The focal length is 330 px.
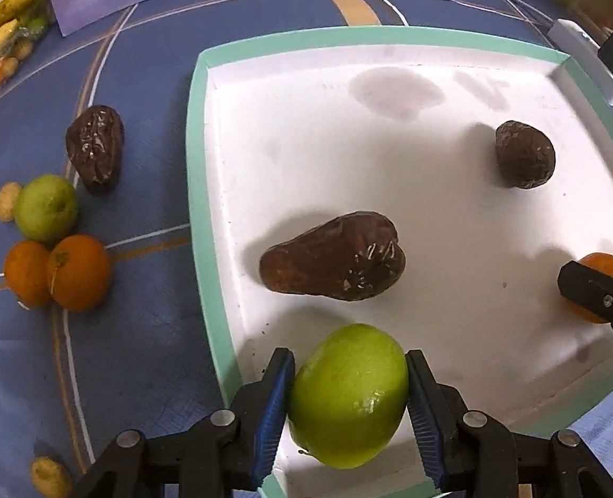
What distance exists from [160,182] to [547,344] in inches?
8.52

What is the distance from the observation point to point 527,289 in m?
0.134

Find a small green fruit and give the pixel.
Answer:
(46, 209)

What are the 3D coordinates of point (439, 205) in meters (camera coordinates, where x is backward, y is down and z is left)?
(-0.149, -0.022, -0.065)

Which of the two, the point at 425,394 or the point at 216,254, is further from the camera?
the point at 216,254

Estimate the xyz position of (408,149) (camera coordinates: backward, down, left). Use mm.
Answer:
(-161, -53, -53)

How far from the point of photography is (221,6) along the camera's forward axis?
0.216 meters

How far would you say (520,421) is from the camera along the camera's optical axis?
0.112 metres

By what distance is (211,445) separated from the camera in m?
0.064

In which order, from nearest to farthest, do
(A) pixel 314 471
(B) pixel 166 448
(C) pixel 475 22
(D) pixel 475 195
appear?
(B) pixel 166 448, (A) pixel 314 471, (D) pixel 475 195, (C) pixel 475 22

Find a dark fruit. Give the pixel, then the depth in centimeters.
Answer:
(95, 148), 14.3 centimeters

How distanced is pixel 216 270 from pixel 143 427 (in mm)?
80

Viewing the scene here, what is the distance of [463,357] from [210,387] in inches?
4.35

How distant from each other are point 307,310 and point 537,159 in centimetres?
13.6

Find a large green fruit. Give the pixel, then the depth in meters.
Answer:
(347, 394), 0.089 meters

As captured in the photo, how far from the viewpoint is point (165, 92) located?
0.584 feet

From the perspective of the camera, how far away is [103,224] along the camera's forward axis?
150 millimetres

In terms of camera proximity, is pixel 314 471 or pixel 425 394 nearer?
pixel 425 394

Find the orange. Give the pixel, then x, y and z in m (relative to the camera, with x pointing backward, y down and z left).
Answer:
[604,269], at (-0.108, 0.007, -0.143)

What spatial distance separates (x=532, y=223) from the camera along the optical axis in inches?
5.78

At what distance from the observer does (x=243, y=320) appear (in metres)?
0.132
